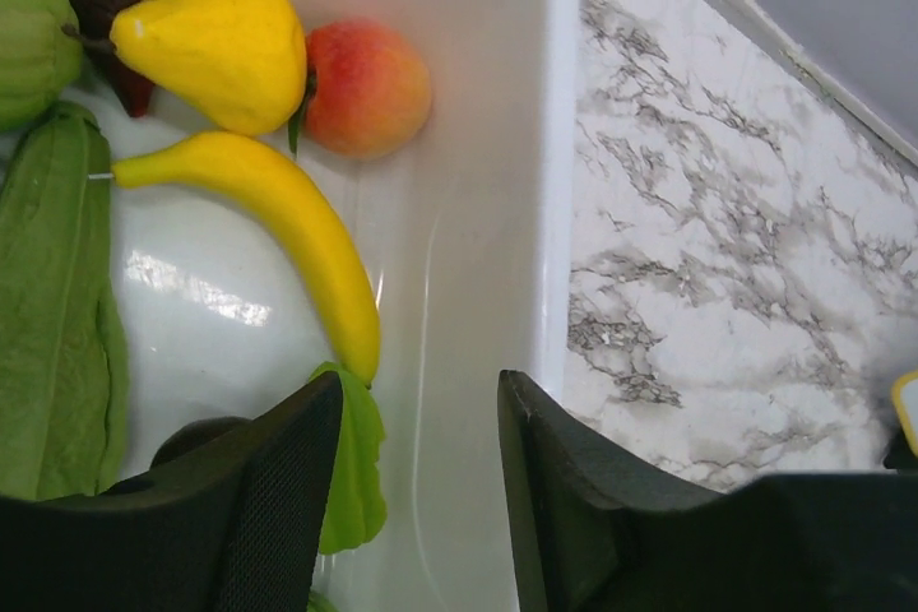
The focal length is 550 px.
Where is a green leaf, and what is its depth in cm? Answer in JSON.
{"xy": [356, 513], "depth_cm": 28.4}
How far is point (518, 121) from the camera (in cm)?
23.8
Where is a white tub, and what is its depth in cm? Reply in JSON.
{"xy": [454, 209], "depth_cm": 29.2}
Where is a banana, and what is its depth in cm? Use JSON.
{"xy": [221, 162], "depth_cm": 27.5}
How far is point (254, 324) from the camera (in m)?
0.310
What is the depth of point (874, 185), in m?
0.544
